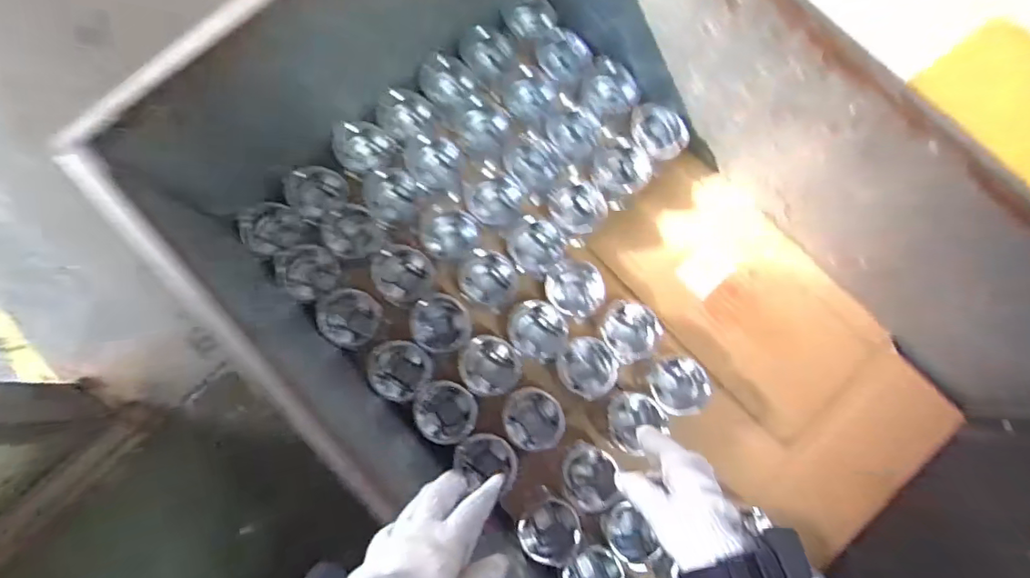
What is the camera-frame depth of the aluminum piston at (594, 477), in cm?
84.3
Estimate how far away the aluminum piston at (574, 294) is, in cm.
91.8
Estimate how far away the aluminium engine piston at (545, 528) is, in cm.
82.7
